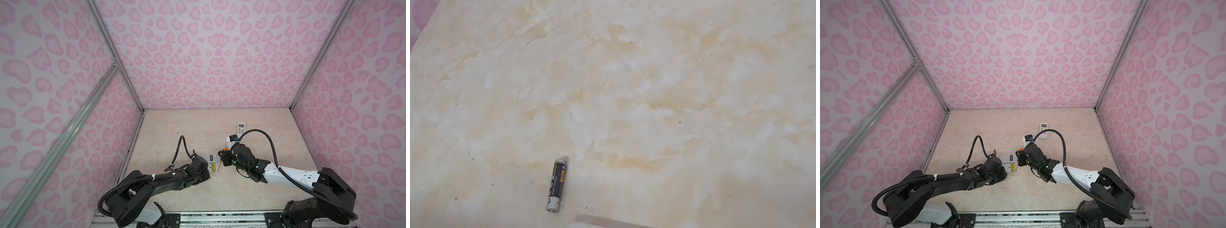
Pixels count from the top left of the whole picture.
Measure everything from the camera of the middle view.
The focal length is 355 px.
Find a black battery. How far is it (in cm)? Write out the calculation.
Pixel: (558, 184)
Opposite edges: (551, 212), (562, 158)
Size in pixels = sqrt((562 - 551)^2 + (212 - 158)^2) = 55 px
Physical size: about 4.4 cm
Distance from the camera = focal length * physical size / size in pixels = 355 * 4.4 / 55 = 28.4 cm
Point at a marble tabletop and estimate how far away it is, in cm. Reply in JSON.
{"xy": [658, 37], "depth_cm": 31.7}
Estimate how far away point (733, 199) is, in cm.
22.7
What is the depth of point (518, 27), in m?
0.433
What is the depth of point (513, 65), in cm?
40.5
